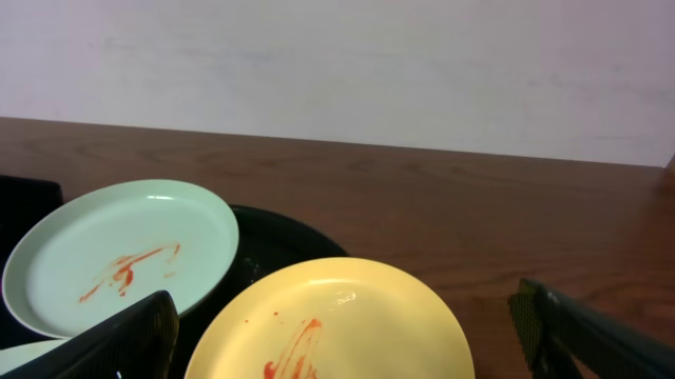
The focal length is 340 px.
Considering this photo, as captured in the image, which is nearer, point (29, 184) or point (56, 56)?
point (29, 184)

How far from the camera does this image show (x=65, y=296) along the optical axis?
275 mm

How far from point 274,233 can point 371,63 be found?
1.095 ft

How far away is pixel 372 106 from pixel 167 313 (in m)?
0.535

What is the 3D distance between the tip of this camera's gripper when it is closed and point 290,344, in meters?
0.179

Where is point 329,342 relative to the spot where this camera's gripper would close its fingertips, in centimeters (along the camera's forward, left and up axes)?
(15.9, 0.3, -8.0)

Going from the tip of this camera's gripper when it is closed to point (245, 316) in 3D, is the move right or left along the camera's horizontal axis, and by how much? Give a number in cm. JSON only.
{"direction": "left", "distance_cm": 6.9}

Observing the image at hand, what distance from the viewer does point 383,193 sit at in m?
0.479

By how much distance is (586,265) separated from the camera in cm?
37.2

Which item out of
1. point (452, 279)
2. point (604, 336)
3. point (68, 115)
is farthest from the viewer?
point (68, 115)

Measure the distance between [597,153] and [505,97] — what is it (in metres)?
0.215

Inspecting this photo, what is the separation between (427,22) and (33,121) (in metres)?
0.707

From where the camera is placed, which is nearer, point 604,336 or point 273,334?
point 604,336

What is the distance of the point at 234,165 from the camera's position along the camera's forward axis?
0.521 metres

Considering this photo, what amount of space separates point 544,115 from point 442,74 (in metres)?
0.197

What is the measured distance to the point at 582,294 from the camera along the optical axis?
13.20 inches

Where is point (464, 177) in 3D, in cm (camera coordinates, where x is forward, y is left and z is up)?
(53.8, -20.5, 1.7)

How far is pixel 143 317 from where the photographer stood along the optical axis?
81mm

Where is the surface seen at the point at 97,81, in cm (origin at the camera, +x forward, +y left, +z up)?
(57.7, 40.3, 18.2)

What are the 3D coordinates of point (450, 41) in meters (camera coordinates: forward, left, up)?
(0.529, -0.181, 0.228)

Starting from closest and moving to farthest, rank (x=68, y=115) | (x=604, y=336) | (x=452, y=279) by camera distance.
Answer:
(x=604, y=336) → (x=452, y=279) → (x=68, y=115)

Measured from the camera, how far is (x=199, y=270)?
0.310 metres

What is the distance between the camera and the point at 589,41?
0.522 m

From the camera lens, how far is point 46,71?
0.573 meters

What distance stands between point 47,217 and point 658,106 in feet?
2.835

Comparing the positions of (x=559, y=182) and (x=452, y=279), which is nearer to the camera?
(x=452, y=279)

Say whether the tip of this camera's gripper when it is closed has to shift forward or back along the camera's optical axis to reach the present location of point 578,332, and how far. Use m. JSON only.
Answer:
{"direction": "back", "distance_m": 0.025}
